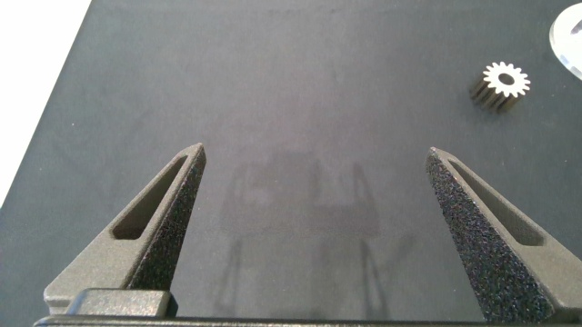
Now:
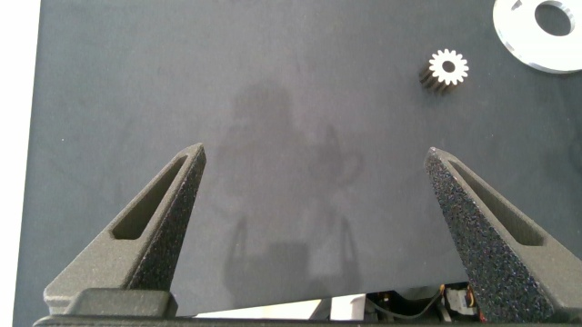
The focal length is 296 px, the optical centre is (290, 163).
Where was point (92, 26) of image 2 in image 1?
[131, 25]
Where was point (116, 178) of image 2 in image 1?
[119, 168]
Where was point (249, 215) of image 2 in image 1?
[263, 226]
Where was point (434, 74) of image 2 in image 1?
[489, 86]
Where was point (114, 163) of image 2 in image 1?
[120, 152]
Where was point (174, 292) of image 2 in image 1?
hidden
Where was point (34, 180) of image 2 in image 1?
[30, 161]
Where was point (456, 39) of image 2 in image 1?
[510, 60]
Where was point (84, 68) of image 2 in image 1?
[113, 60]
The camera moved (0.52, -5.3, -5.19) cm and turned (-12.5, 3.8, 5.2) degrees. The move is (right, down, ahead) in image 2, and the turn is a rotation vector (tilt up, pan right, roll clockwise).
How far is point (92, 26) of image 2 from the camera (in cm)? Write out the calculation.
Same point in image 1: (131, 25)
Lens distortion: small
Without the rotation = (131, 25) rotated by (12.5, -3.8, -5.2) degrees = (62, -53)
Parallax in y = -53 - 26 = -79 px
Pixels from centre = -53 - 163 = -216 px
Depth = (focal length × move down - pixels from centre × move ahead) / parallax = (296 × (-5.3) - (-216) × (-5.19)) / (-79) = (-1568.8 - 1121.04) / (-79) = -2689.84 / (-79) = 34.0 cm
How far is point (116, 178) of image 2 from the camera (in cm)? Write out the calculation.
Same point in image 1: (119, 168)
Lens distortion: small
Without the rotation = (119, 168) rotated by (12.5, -3.8, -5.2) degrees = (87, 119)
Parallax in y = 119 - 178 = -59 px
Pixels from centre = 119 - 163 = -44 px
Depth = (focal length × move down - pixels from centre × move ahead) / parallax = (296 × (-5.3) - (-44) × (-5.19)) / (-59) = (-1568.8 - 228.36) / (-59) = -1797.16 / (-59) = 30.5 cm
